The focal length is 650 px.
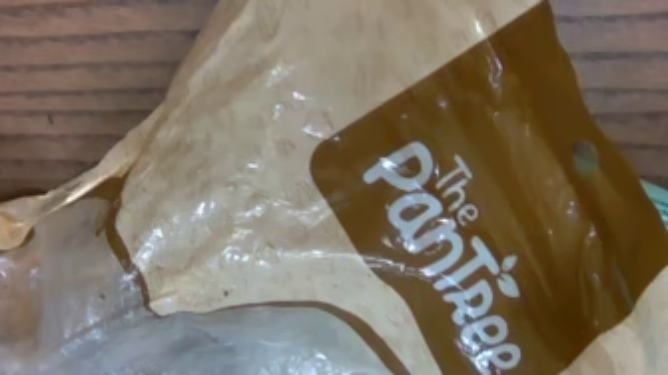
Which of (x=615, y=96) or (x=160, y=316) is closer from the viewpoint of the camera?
(x=160, y=316)

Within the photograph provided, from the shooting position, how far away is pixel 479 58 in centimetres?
12.7

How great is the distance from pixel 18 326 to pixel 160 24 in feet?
0.290

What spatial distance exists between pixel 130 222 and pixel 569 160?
0.307 feet

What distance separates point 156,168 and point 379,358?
65mm

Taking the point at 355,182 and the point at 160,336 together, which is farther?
the point at 160,336

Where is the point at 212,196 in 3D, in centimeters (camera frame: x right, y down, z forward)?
(-2.4, 0.2, 13.0)

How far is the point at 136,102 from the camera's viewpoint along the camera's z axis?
18.6cm

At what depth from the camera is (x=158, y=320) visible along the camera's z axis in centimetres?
14.6

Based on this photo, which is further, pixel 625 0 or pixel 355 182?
pixel 625 0

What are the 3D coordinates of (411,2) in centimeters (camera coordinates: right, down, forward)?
(1.5, -3.5, 12.3)

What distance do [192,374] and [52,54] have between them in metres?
0.098

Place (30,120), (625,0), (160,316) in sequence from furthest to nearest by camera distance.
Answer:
(30,120), (625,0), (160,316)

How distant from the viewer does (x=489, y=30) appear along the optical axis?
128 millimetres

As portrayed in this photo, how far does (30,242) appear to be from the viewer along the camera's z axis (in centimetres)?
17.4

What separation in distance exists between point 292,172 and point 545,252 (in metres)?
0.055

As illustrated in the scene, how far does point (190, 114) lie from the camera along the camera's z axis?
13.0cm

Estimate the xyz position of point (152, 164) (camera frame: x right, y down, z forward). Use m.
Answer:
(-0.038, -0.005, 0.135)

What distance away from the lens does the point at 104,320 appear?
14.8 cm

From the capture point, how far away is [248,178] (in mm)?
127

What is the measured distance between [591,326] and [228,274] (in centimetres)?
7.9

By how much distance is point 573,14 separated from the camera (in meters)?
0.169

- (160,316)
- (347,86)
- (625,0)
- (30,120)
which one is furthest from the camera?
(30,120)
